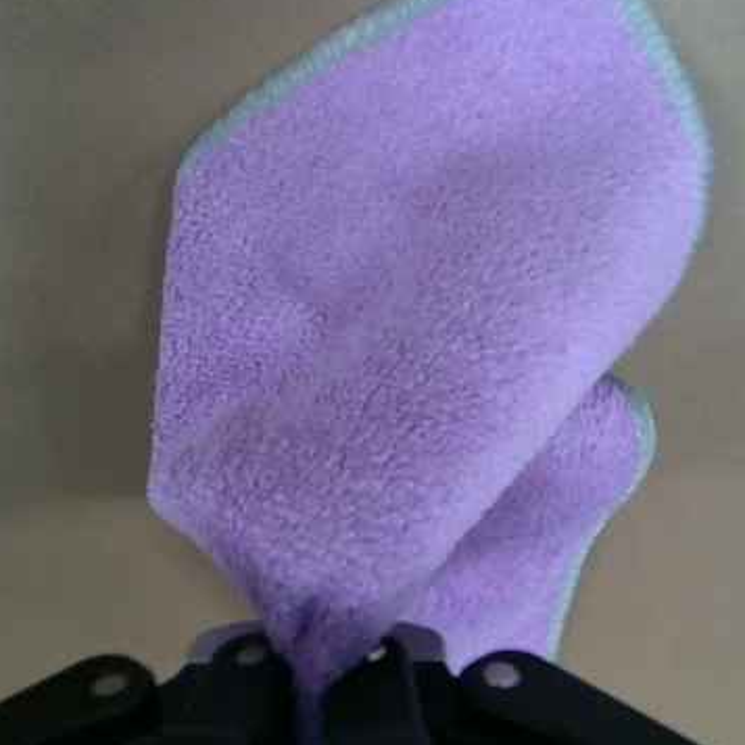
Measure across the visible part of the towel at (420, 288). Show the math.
Real size ≈ 9.6 cm
Edges: (167, 267), (658, 308)
Size in the image = √((658 - 167)² + (308 - 267)²) = 493 px
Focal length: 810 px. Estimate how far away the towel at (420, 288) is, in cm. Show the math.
Depth = focal length × real size / size in the image = 810 × 9.6 / 493 = 15.8 cm
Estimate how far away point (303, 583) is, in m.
0.12
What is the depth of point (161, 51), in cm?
15.4
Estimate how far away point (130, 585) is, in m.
0.21
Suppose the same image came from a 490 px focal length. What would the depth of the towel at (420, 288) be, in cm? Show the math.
Depth = focal length × real size / size in the image = 490 × 9.6 / 493 = 9.5 cm
